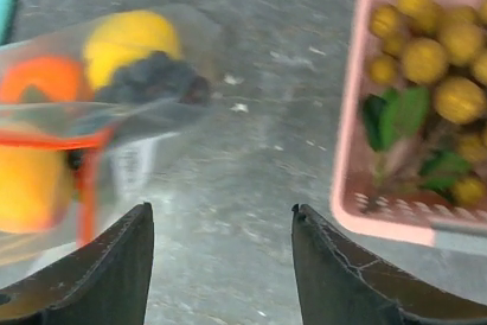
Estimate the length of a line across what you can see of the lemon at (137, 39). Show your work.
True size ≈ 6.8 cm
Edges: (85, 59), (173, 26)
Size in the image = sqrt((173 - 85)^2 + (59 - 26)^2) = 94 px
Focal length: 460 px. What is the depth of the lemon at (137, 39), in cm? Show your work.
Depth = focal length * true size / size in the image = 460 * 6.8 / 94 = 33.3 cm
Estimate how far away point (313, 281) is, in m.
0.111
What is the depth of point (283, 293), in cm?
39.7
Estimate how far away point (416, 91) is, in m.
0.301
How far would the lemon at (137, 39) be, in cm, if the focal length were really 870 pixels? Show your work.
Depth = focal length * true size / size in the image = 870 * 6.8 / 94 = 62.9 cm
